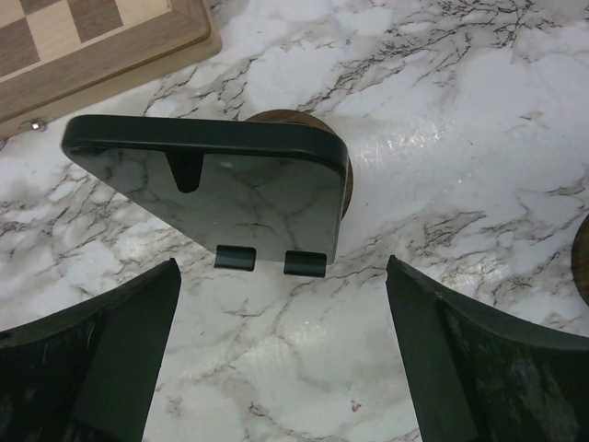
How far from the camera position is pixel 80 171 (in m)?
0.260

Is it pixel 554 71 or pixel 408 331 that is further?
pixel 554 71

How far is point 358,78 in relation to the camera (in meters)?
0.235

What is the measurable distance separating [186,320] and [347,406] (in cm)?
12.7

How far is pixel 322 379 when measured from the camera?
247 mm

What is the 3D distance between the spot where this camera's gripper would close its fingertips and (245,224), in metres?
0.024

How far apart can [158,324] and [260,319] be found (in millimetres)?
128

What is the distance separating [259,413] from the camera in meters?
0.254

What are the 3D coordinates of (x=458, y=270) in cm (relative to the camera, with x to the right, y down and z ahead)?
(10.5, 3.1, 23.4)

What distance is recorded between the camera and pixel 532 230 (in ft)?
0.745

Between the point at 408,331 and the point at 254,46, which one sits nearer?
the point at 408,331

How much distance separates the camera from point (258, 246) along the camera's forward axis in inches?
7.74

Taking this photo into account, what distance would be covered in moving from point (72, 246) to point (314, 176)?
9.70 inches

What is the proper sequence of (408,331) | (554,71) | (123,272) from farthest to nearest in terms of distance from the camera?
1. (123,272)
2. (554,71)
3. (408,331)

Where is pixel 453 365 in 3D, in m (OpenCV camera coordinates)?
(0.037, 0.034, 0.086)

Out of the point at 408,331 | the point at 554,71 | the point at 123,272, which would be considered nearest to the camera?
the point at 408,331

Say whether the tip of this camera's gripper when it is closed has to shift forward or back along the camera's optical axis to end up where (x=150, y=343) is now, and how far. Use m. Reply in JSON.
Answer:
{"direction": "back", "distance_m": 0.028}

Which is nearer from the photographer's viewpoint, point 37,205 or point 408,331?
point 408,331

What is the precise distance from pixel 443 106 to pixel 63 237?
0.281 m

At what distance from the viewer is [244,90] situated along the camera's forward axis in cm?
24.4

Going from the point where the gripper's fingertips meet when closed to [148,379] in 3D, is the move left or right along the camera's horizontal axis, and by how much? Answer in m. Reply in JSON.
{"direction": "left", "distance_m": 0.043}

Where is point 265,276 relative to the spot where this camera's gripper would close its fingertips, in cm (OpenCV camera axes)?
(-1.6, 1.7, 9.9)

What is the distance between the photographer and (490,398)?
69mm

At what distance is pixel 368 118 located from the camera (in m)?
0.235

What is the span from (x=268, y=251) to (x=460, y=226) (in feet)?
0.410

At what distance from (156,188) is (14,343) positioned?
52 mm

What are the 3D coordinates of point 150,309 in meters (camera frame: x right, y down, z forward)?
(-0.050, 0.029, 0.122)
